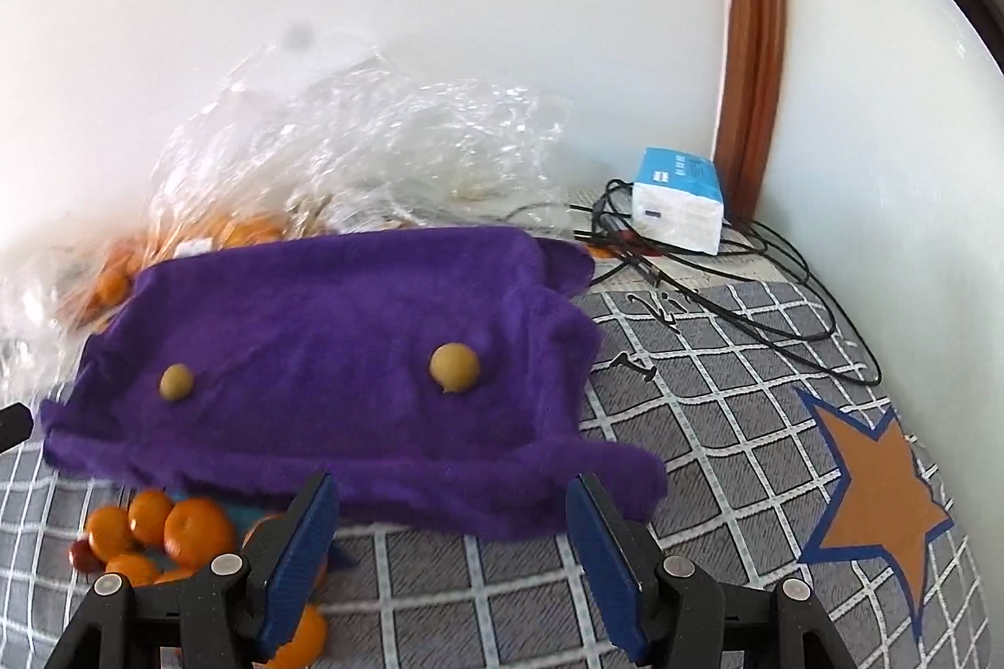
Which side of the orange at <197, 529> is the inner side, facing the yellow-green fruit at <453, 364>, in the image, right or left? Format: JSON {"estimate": "right"}
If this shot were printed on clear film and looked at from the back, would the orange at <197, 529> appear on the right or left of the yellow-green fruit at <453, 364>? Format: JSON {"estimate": "right"}
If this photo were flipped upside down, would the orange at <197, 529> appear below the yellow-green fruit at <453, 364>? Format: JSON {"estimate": "no"}
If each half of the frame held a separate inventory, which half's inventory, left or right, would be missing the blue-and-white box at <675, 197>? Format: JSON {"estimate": "left"}
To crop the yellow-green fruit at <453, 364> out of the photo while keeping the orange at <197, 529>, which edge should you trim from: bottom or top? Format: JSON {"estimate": "top"}
